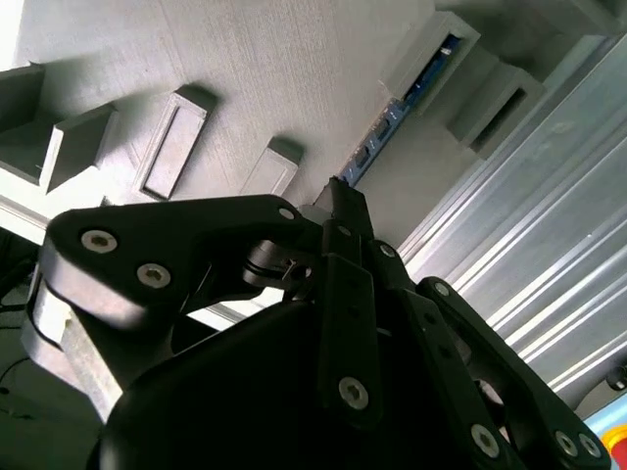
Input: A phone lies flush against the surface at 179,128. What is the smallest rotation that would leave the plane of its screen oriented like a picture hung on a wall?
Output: around 84°
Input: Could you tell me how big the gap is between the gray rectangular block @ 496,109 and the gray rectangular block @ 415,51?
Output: around 0.019m
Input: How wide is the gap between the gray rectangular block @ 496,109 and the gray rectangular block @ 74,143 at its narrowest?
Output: around 0.152m
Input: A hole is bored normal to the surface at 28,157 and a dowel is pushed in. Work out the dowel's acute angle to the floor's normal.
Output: around 82°
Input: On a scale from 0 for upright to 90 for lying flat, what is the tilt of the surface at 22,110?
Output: around 6°
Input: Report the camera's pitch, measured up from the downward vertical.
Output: around 30°
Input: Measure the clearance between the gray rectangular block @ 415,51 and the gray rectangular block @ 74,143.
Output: around 0.122m
